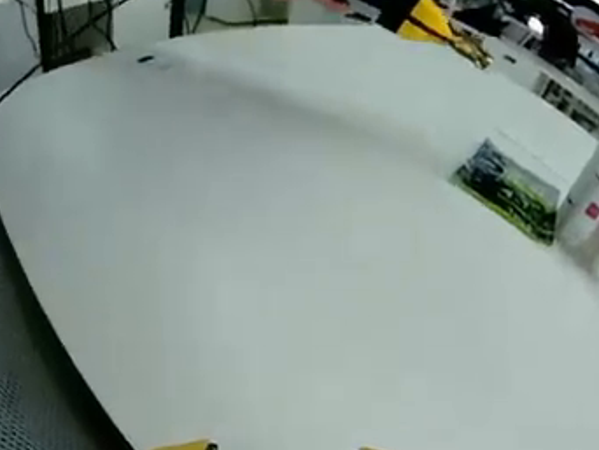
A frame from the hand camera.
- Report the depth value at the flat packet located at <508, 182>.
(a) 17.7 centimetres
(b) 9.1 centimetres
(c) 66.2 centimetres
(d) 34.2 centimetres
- d
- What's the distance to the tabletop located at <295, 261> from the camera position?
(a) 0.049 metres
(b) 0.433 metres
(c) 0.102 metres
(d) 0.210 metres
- d
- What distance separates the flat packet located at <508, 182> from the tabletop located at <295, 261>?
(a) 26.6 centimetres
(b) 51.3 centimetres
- a
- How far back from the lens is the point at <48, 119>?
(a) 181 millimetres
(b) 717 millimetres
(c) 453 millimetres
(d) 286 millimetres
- d
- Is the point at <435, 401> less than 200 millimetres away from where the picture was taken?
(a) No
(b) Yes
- b
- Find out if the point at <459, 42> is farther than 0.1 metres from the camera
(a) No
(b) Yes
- b
